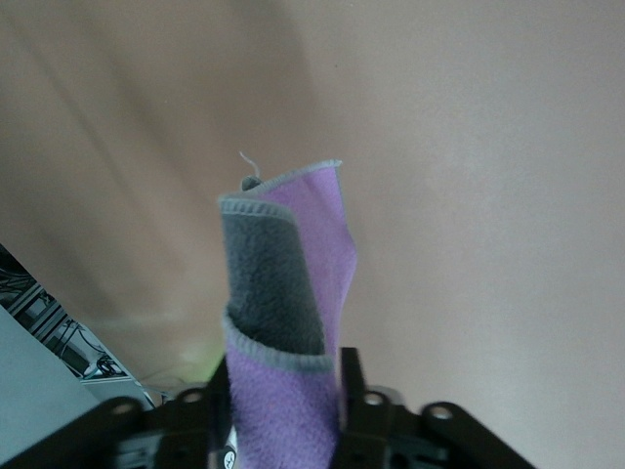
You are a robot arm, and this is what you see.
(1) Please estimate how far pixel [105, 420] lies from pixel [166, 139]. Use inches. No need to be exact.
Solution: 18in.
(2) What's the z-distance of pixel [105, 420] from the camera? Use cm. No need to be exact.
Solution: 11cm.
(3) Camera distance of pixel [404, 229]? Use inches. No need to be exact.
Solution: 21in.
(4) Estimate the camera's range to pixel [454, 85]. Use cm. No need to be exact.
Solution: 42cm.
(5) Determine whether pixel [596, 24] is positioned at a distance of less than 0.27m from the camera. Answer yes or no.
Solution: No.
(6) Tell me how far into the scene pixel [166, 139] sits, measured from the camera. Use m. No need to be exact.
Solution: 0.51m.
